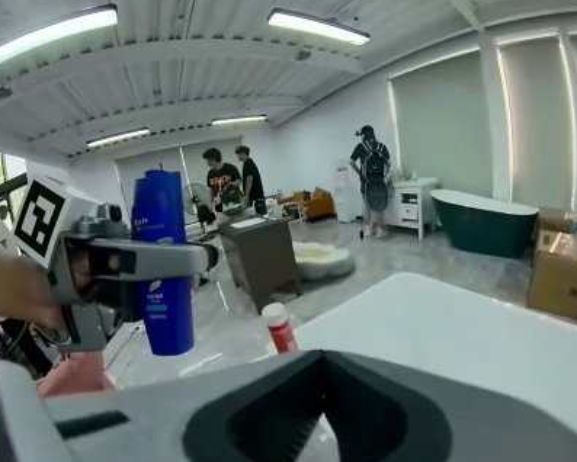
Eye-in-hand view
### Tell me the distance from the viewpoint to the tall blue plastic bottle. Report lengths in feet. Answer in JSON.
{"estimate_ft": 0.6}

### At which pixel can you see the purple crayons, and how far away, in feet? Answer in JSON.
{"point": null, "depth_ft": null}

